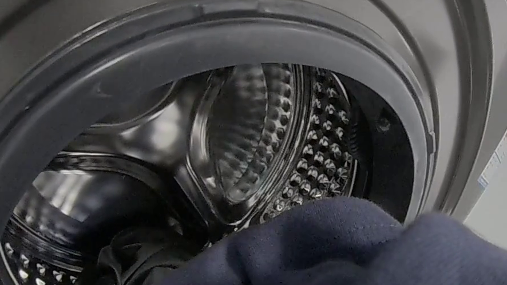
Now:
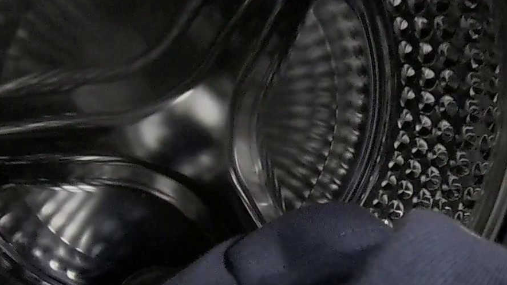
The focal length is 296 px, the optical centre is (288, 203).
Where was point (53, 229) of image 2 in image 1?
[53, 204]
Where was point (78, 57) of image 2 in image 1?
hidden
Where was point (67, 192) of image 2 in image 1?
[63, 175]
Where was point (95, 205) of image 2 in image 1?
[85, 185]
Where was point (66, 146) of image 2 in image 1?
[71, 144]
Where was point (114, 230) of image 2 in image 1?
[97, 203]
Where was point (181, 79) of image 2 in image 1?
[156, 99]
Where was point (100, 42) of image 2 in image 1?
hidden
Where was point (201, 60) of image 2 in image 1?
[170, 86]
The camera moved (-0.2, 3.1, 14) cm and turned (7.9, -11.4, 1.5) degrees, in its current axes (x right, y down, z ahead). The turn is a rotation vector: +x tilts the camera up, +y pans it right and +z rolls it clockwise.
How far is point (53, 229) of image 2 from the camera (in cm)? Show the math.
Same point in image 1: (53, 204)
Lens distortion: too large to triangulate
Estimated depth ~ 25.9 cm
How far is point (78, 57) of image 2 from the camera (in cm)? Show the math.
Same point in image 1: hidden, so can't triangulate
Estimated depth ~ 20.1 cm
